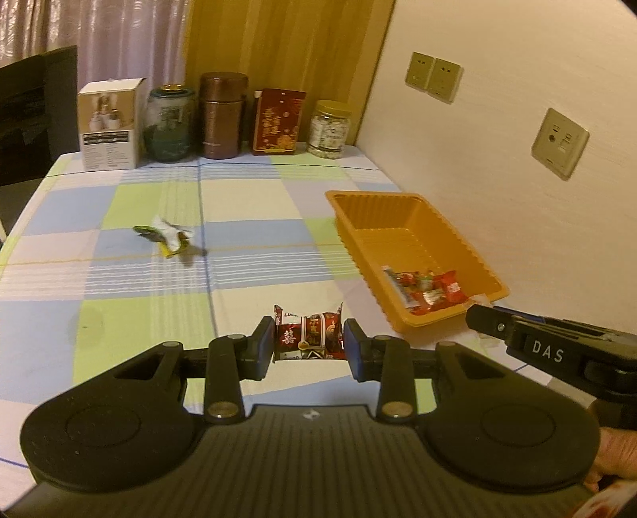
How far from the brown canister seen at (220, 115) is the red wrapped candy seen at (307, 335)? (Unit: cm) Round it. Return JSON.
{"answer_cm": 58}
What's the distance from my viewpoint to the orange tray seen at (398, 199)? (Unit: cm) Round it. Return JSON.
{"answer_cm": 53}
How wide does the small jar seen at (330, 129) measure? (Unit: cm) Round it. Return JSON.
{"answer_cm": 10}
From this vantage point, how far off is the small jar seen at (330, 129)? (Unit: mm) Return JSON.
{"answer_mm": 696}
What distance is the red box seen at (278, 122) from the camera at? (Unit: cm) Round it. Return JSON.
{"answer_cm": 65}
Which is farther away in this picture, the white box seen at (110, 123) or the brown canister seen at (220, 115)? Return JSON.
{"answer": "brown canister"}
